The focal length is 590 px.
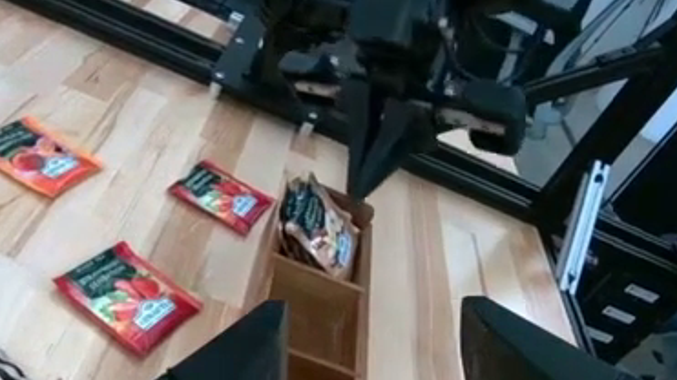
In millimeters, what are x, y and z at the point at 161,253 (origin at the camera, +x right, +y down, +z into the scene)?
(-130, 46, 428)

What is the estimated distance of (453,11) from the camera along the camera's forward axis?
0.398m

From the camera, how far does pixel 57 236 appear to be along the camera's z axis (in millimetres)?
398

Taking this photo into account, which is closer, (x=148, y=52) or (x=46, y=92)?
(x=46, y=92)

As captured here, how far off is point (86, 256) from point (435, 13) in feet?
0.925

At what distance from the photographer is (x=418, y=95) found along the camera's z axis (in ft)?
1.363

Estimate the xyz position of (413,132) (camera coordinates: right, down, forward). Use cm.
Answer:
(5.3, -4.0, 42.8)

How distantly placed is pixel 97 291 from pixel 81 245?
0.151 ft

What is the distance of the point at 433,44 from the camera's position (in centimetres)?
39.3

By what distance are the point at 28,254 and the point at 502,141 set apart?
331mm

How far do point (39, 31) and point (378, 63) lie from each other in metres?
0.383

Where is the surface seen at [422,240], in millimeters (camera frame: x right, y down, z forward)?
(84, 51, 594)

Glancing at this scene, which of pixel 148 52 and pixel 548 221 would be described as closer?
pixel 148 52

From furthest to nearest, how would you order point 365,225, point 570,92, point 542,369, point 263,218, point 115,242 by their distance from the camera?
point 570,92
point 263,218
point 365,225
point 115,242
point 542,369

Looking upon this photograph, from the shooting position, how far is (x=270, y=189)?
55.1 cm

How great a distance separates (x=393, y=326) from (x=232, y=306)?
13.6 centimetres

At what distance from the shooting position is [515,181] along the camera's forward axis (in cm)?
73.7

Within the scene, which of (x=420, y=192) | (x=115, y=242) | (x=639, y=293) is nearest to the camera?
(x=115, y=242)

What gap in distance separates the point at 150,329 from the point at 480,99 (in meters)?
0.264

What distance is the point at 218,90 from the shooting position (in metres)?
0.636

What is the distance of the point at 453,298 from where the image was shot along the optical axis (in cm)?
53.9

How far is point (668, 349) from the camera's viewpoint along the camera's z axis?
4.577 feet

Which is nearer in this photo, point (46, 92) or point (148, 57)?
point (46, 92)
